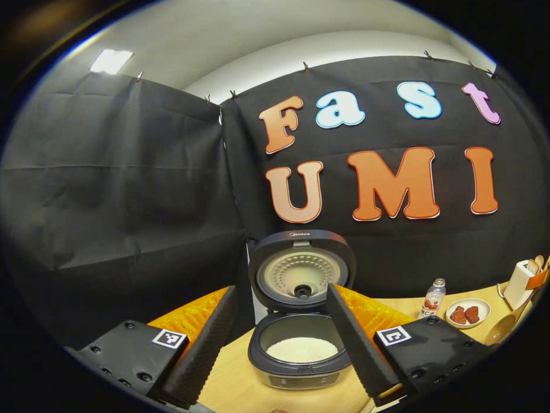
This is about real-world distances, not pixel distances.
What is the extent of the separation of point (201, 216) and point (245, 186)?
368 mm

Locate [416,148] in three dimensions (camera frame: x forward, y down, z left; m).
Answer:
(0.570, -0.269, -0.567)

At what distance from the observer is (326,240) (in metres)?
0.340

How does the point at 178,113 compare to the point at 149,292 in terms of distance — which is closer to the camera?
the point at 149,292

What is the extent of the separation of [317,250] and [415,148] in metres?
0.639

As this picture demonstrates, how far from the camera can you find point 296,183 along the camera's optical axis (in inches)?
36.06

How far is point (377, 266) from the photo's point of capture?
0.682 m

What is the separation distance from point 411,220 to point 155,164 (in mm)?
1136

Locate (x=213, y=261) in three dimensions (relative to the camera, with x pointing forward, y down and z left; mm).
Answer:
(923, 327, 328)

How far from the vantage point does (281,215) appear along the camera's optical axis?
97.3 cm

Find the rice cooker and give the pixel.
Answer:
(303, 363)

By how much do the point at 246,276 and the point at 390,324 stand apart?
47.03 inches

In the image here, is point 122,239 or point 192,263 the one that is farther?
point 192,263

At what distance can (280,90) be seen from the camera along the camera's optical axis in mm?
969

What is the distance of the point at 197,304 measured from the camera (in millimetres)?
109

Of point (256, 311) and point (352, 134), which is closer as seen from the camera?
point (352, 134)

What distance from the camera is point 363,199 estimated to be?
717 millimetres

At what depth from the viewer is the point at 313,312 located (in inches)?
16.55
